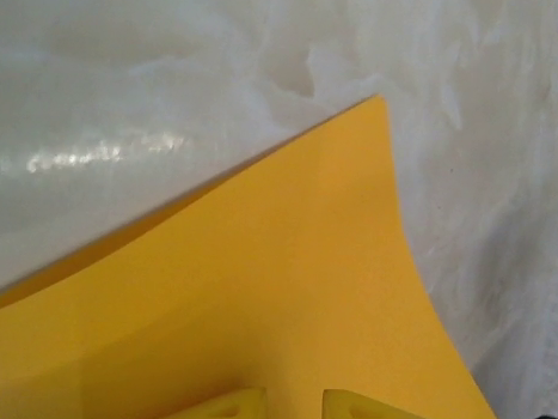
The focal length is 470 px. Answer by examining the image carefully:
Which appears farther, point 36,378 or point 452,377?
point 452,377

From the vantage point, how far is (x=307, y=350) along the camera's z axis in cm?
10.5

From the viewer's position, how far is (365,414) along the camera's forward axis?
78 millimetres

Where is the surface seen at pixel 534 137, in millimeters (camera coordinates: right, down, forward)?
(107, -30, 195)

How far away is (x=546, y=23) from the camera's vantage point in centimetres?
18.7

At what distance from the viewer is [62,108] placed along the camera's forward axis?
6.4 cm

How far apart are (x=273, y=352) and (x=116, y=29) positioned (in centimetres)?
6.6

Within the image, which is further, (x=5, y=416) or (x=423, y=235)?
(x=423, y=235)

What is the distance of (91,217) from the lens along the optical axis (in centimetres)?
6.8

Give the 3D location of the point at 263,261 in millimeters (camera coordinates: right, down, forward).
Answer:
(-3, 10, 93)

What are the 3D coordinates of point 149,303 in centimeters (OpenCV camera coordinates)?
(-2.1, 1.5, 7.5)

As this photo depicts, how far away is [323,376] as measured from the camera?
0.359ft

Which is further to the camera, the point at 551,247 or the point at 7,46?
the point at 551,247

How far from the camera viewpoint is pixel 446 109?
13.8 centimetres

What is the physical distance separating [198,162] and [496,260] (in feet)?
0.480

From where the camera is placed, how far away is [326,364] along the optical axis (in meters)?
0.110

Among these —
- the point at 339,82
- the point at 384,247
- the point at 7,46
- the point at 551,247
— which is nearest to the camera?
the point at 7,46

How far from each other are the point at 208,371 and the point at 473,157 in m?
0.115

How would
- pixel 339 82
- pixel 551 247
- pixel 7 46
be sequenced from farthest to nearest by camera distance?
1. pixel 551 247
2. pixel 339 82
3. pixel 7 46

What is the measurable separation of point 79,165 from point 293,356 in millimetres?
61

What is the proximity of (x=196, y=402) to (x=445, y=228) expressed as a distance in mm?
97

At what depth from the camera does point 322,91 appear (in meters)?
0.099

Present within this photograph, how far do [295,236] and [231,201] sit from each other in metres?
0.020
